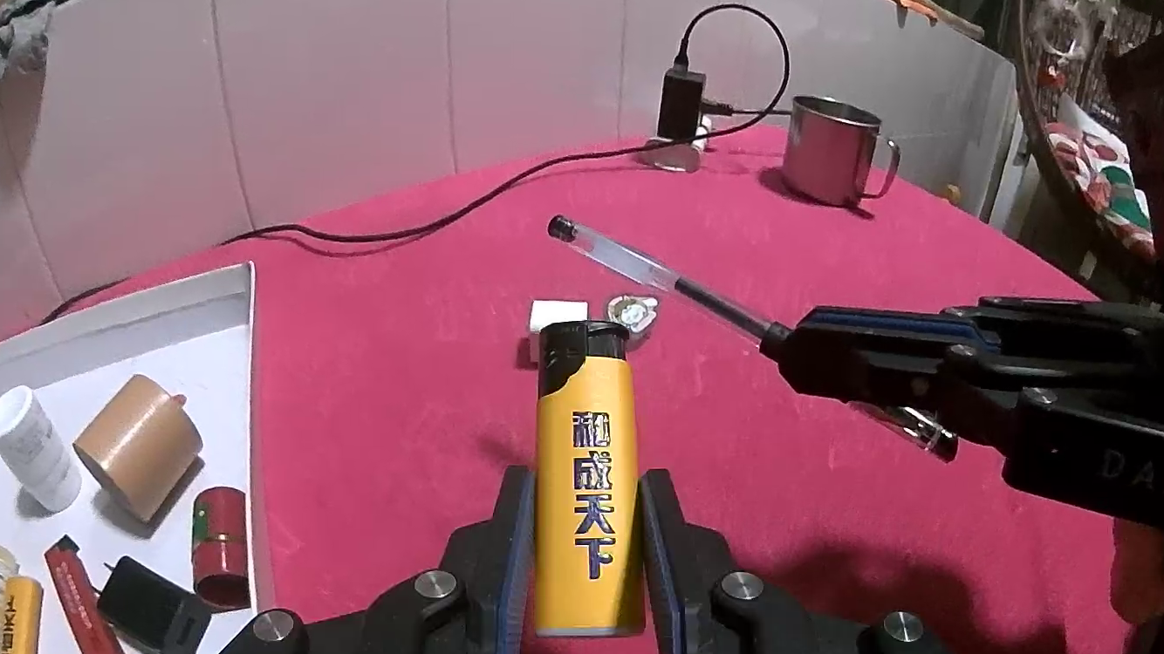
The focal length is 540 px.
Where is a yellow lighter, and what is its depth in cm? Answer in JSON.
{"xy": [588, 592], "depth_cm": 10.2}
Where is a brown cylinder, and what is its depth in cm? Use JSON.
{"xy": [142, 442], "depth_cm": 16.5}
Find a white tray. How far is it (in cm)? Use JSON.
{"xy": [186, 332], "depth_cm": 27.1}
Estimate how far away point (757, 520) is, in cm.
20.6
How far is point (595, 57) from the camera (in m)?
0.486
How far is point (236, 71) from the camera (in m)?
0.303
